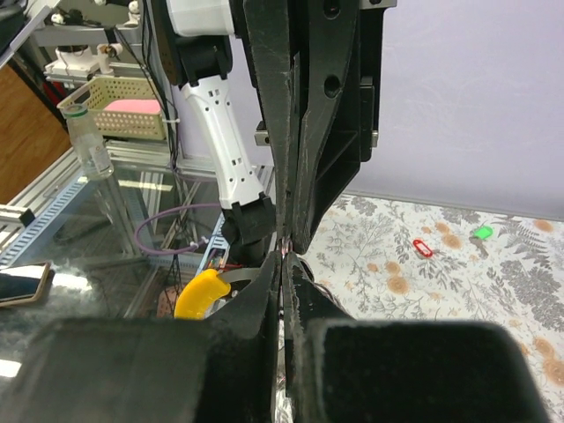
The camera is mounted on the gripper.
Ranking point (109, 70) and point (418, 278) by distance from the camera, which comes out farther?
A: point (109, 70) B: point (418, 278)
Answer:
A
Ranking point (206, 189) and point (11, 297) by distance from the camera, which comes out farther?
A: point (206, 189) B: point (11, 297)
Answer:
A
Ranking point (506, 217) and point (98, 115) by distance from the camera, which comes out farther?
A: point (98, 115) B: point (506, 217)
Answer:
A
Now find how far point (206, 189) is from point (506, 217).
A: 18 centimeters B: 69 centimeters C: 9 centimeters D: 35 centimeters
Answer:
B
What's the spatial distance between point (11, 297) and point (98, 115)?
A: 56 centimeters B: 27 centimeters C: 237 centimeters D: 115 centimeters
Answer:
A
